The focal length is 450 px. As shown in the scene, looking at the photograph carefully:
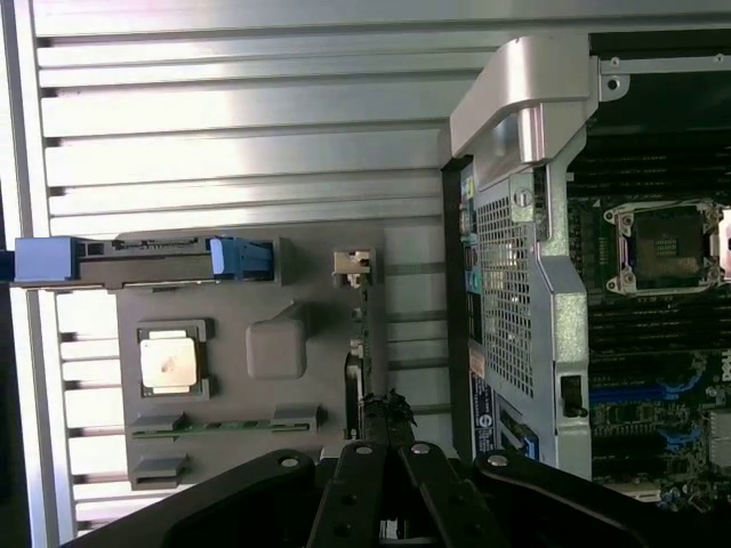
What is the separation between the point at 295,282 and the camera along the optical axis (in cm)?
36.7

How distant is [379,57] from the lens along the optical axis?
0.37 m

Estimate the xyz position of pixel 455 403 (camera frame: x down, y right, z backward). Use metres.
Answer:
(0.101, 0.074, -0.365)

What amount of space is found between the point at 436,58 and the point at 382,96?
0.06 meters

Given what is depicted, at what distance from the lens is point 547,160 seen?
8.41 inches

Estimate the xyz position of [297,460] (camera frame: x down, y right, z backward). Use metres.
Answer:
(0.041, -0.015, -0.101)

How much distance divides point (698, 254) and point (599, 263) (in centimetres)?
8.2

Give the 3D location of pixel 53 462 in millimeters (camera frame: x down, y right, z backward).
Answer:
(154, -261, -372)

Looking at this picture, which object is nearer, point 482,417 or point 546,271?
point 546,271

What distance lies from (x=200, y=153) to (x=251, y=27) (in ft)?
0.36

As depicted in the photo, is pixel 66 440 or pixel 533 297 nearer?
pixel 533 297

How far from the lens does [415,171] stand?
371 mm

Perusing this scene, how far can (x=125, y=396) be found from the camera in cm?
36.3

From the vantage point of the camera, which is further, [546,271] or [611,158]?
[611,158]

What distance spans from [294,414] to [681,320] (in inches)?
12.69

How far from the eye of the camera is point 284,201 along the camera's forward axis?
1.214ft

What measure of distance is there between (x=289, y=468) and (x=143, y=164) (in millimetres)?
344

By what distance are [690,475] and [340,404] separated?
11.64 inches

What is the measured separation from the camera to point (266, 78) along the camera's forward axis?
36.6 cm

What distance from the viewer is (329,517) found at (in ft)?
0.26

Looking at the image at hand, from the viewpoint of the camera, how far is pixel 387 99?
14.50 inches
